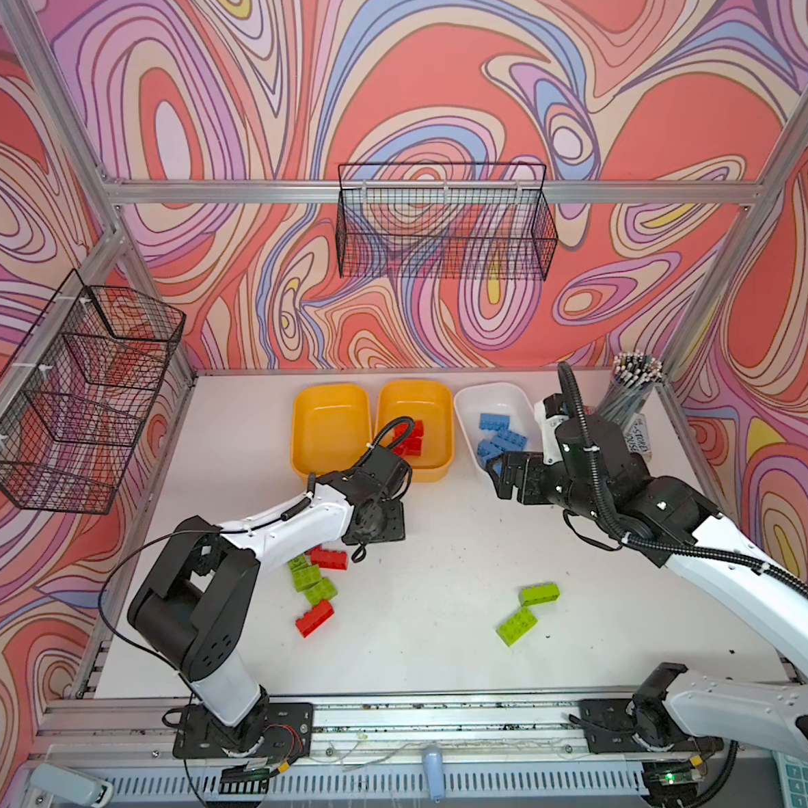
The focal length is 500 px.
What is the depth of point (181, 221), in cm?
98.3
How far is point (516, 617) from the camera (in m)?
0.85
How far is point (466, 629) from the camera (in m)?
0.85
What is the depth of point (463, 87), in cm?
83.6
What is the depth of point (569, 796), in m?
0.71
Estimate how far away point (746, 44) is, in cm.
79.2
